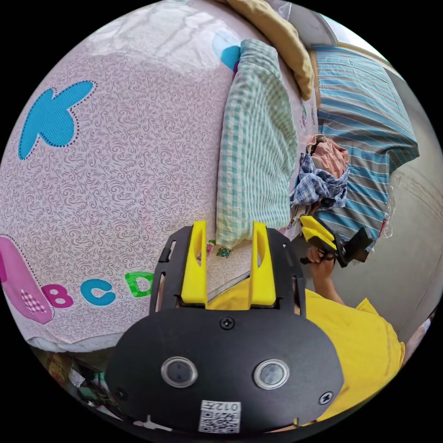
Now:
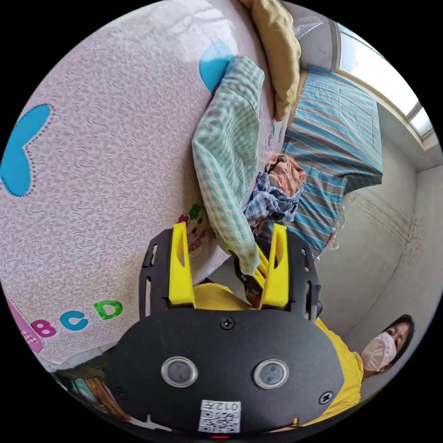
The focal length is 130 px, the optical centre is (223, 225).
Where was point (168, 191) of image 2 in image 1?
[212, 154]
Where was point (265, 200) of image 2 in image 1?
[313, 182]
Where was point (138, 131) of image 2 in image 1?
[175, 98]
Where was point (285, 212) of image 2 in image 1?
[336, 198]
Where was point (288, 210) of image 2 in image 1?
[338, 194]
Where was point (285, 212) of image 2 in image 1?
[335, 198]
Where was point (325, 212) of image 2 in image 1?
[375, 195]
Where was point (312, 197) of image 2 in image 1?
[359, 179]
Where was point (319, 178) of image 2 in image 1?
[363, 158]
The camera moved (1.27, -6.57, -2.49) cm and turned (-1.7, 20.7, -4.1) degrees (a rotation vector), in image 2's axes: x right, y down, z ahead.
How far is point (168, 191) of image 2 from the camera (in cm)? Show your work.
Match in image 1: (212, 154)
Lens distortion: too large to triangulate
Estimated depth ≈ 19.1 cm
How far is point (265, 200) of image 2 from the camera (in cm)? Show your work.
Match in image 1: (313, 182)
Lens distortion: too large to triangulate
Estimated depth ≈ 62.5 cm
